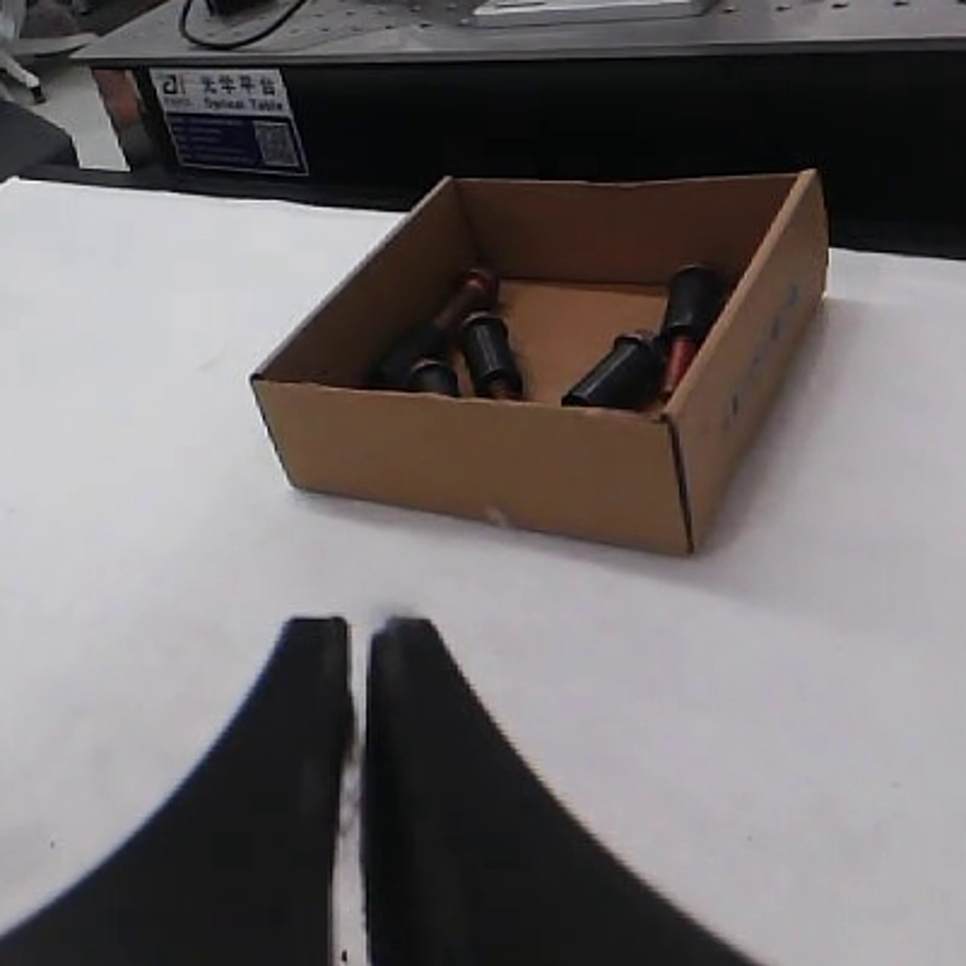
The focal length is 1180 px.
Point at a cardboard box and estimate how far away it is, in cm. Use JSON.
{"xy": [586, 254], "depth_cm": 47.6}
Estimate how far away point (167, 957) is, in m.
0.06
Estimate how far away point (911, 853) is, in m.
0.26
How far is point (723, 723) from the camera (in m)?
0.30
